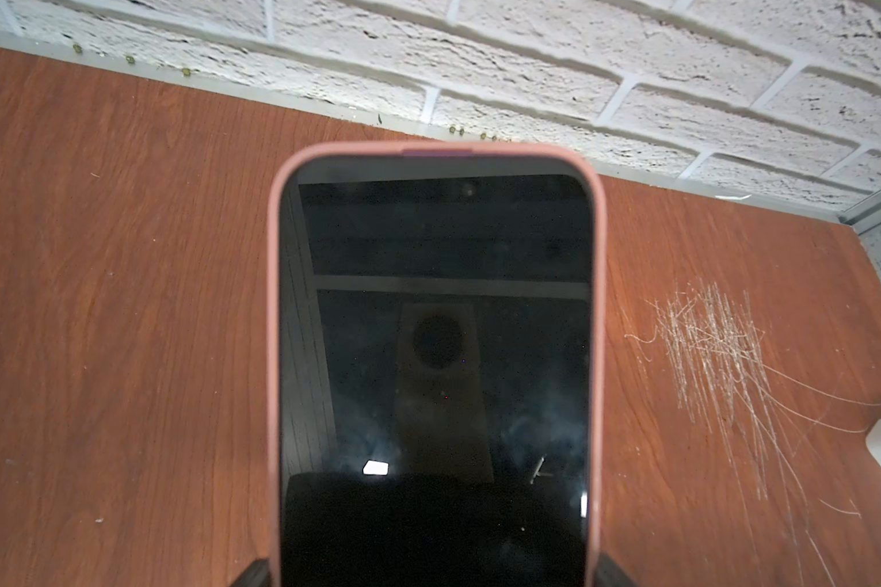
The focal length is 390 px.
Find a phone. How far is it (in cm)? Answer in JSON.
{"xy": [438, 248], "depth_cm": 8.6}
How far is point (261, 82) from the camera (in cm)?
32.8
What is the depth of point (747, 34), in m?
0.313
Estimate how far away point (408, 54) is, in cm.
31.5
